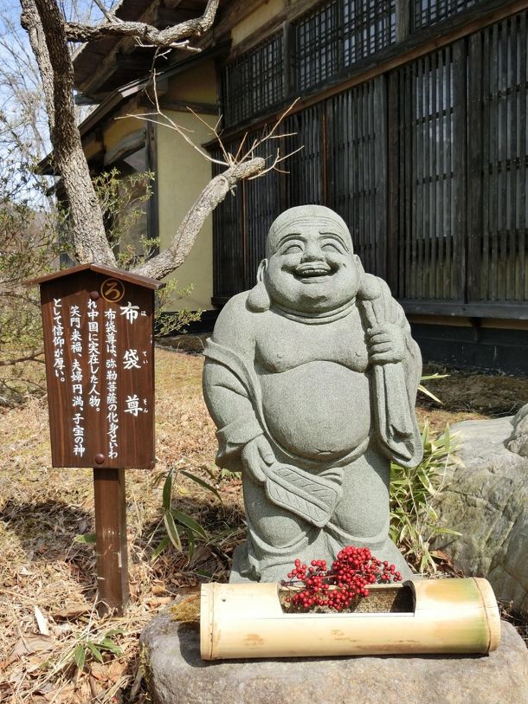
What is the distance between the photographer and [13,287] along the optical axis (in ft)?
20.1

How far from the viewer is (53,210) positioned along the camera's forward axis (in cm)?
700

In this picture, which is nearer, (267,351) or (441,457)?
(267,351)

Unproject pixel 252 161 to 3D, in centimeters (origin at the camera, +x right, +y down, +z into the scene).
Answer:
(-13, -207, 676)

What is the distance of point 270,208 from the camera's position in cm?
970

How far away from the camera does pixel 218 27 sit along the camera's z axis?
10.5m

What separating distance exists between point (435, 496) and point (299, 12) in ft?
24.4

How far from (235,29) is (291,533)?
9733 mm

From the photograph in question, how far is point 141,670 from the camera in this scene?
261cm

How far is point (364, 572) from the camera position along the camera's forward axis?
252 centimetres

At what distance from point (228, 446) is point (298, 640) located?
0.87 m

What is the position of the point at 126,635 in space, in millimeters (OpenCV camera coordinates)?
(-636, 1311, 2913)

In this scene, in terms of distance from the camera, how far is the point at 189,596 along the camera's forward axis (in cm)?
288

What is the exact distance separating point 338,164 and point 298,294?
5978 mm

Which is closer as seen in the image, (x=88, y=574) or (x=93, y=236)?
(x=88, y=574)

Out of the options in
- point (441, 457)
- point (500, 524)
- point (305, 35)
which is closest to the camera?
point (500, 524)

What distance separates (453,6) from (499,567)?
580cm

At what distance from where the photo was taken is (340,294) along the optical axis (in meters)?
2.75

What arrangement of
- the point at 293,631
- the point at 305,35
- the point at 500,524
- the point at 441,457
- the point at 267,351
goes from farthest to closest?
the point at 305,35
the point at 441,457
the point at 500,524
the point at 267,351
the point at 293,631

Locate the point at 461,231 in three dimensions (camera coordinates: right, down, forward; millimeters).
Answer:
(2098, -1276, 6613)

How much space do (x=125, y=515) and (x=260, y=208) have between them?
758 cm

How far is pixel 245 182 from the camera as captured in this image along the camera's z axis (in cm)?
1024

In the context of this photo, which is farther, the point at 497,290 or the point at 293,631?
the point at 497,290
